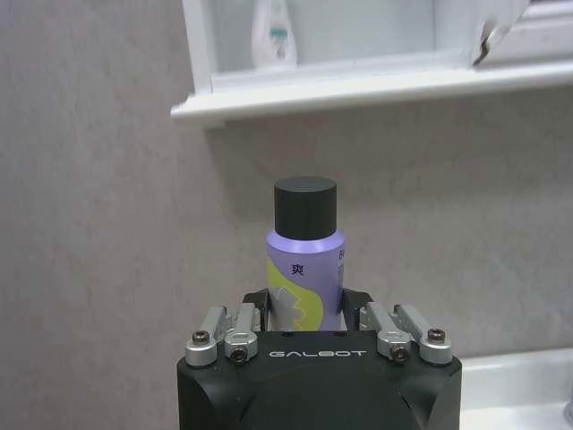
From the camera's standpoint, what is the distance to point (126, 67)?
1.397 ft

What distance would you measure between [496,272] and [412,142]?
22.1 cm

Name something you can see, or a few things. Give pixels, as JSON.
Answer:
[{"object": "purple bottle", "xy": [304, 270]}]

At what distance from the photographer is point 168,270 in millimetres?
483

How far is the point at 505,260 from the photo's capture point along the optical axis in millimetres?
486

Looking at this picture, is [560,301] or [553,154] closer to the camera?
[553,154]

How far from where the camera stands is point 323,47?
424 millimetres

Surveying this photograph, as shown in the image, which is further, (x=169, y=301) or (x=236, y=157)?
(x=169, y=301)

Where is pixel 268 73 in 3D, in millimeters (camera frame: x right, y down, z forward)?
(-19, -143, 343)

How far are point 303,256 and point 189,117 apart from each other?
202 mm

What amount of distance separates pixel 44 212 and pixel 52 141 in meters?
0.10

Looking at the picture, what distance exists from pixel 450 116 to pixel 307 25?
20.9 cm

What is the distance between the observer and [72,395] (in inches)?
20.73

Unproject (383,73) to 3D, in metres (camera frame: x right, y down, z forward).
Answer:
(0.091, -0.140, 0.337)

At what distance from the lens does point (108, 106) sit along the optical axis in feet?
1.43

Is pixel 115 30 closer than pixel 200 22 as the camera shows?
No

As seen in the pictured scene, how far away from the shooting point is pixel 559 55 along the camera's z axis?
32.6 centimetres

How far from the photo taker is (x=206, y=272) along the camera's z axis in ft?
1.59
